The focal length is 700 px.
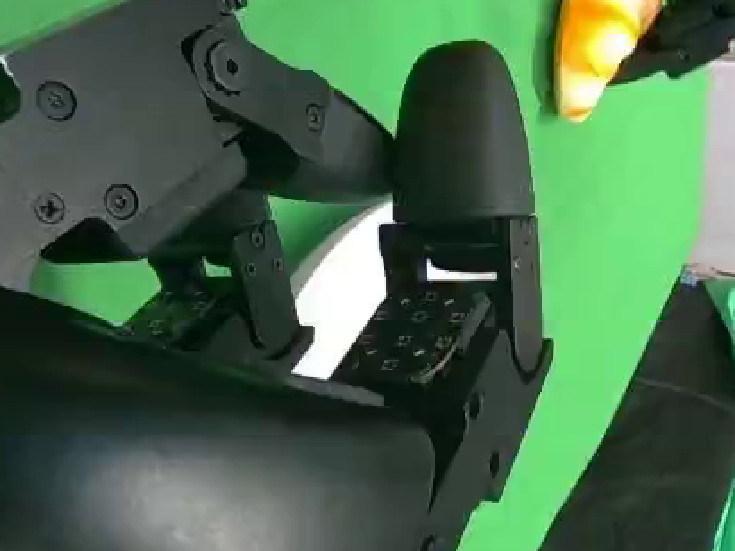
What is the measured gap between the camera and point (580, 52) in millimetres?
356

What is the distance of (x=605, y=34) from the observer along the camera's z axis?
348mm

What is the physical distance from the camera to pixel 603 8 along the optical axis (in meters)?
0.346

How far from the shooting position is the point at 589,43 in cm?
35.2

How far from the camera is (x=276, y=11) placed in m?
0.219
